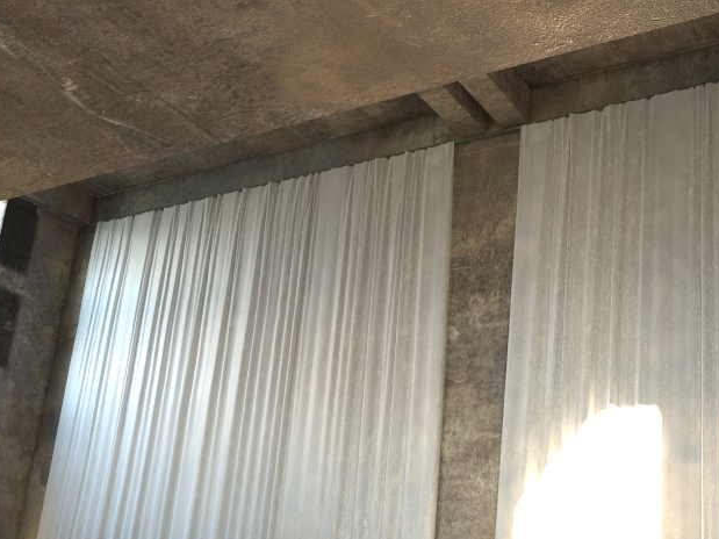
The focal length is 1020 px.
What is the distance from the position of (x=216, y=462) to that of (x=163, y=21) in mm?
11596

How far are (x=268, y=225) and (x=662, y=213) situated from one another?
659 cm

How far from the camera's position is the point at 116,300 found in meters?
18.3

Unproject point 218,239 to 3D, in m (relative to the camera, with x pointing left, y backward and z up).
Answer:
(2.37, -17.41, 0.49)

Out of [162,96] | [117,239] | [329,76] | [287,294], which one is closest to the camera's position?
[329,76]

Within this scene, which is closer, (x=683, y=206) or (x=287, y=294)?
(x=683, y=206)

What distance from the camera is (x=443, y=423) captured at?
13.8m

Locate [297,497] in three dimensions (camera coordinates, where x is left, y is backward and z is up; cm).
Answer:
(88, -1448, -327)

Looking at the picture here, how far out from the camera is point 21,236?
1883 centimetres

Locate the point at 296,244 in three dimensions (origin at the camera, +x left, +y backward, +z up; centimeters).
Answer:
(99, -1629, 39)

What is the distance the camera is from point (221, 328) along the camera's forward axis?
16.6 meters

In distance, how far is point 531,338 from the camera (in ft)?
43.5

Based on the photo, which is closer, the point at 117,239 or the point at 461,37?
the point at 461,37

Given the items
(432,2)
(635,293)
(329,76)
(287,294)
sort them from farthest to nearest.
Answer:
(287,294) → (635,293) → (329,76) → (432,2)

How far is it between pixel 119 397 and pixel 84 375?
1.11 m

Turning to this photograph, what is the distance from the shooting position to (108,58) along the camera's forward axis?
17.0 ft

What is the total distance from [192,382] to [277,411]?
2.01m

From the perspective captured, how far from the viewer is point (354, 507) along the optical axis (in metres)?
13.8

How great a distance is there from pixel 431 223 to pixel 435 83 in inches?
390

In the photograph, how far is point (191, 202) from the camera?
18055mm

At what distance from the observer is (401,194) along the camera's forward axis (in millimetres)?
15486

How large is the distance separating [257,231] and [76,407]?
4.56 meters

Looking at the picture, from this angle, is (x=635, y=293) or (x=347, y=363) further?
(x=347, y=363)
